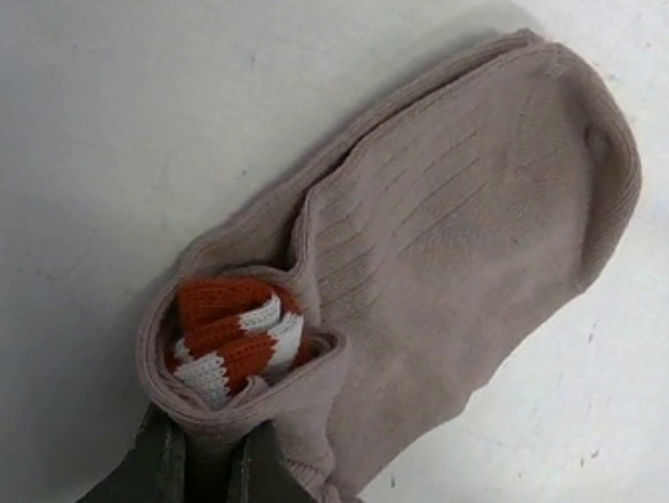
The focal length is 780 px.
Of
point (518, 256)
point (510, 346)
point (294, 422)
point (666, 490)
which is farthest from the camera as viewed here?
point (666, 490)

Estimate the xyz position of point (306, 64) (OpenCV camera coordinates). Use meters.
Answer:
(-0.006, -0.035, 0.152)

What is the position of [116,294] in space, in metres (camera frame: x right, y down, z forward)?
(-0.041, 0.008, 0.143)

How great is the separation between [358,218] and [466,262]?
3.5 centimetres

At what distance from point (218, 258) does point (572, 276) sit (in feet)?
0.32

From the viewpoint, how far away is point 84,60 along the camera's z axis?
0.13m

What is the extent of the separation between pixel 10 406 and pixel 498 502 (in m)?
0.17

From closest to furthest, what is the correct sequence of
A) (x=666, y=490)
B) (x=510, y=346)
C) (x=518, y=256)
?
(x=518, y=256) < (x=510, y=346) < (x=666, y=490)

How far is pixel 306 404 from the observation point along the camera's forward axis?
145 mm

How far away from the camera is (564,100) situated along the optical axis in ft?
0.59

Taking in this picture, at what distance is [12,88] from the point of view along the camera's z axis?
12.1 cm

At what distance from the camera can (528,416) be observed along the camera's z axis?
0.24m

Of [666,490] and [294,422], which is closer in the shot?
[294,422]

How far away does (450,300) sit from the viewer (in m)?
0.18

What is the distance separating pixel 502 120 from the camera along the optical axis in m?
0.17

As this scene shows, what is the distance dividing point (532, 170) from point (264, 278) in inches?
2.84

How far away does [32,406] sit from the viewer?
0.458ft

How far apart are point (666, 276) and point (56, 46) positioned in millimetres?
208

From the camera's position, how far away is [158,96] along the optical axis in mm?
136

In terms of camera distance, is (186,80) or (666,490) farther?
(666,490)

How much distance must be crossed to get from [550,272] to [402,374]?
46 millimetres

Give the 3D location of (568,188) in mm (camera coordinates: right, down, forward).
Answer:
(54, -14, 190)

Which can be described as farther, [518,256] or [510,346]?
[510,346]
